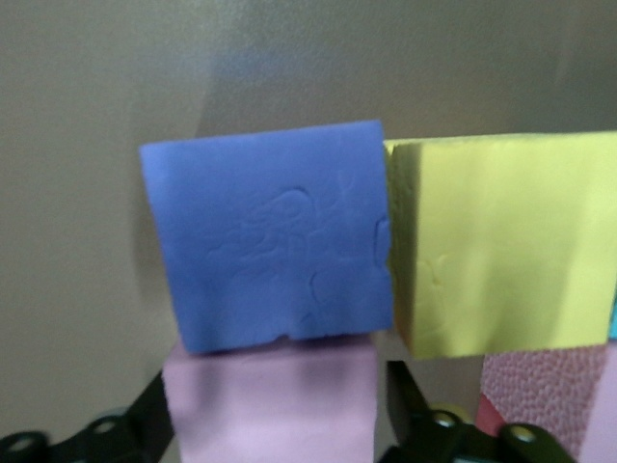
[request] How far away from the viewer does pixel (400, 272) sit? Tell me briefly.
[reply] Pixel (400, 272) lies at roughly 0.113 meters from the camera.
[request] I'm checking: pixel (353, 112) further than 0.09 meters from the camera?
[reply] yes
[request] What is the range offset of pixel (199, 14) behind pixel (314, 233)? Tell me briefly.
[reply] The range offset of pixel (199, 14) beyond pixel (314, 233) is 0.039 meters.
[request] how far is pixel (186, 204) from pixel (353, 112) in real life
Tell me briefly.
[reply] The 3D distance between pixel (353, 112) and pixel (186, 204) comes to 0.083 meters.
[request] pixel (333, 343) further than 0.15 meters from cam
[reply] no
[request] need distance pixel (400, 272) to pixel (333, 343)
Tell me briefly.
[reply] From pixel (400, 272) to pixel (333, 343) it is 0.029 meters.
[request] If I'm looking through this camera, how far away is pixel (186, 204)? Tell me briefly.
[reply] Relative to the camera, pixel (186, 204) sits at a depth of 0.092 meters.
